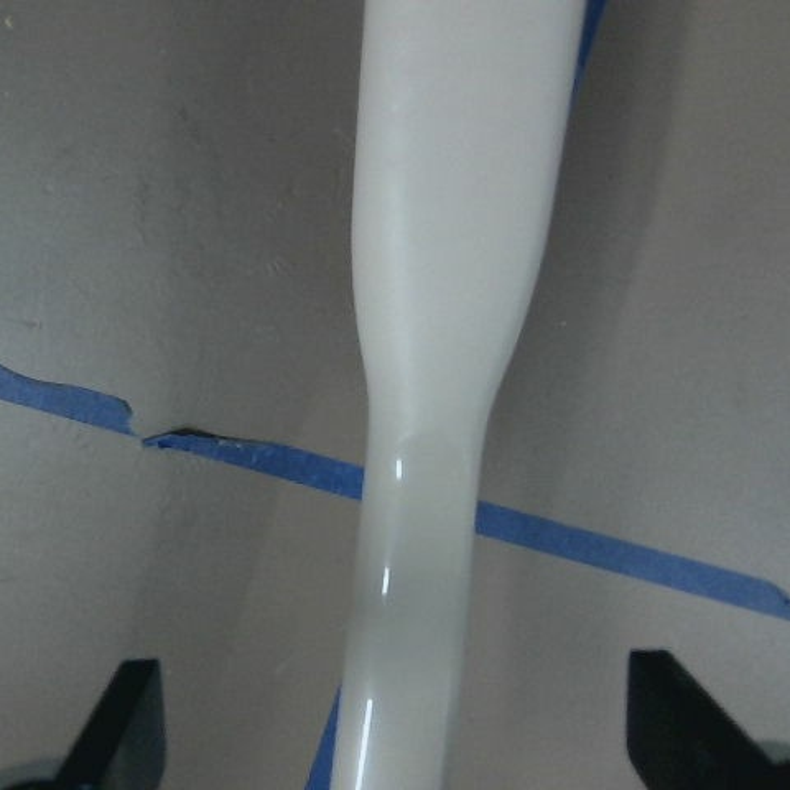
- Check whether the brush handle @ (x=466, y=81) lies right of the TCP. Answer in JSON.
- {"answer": true}
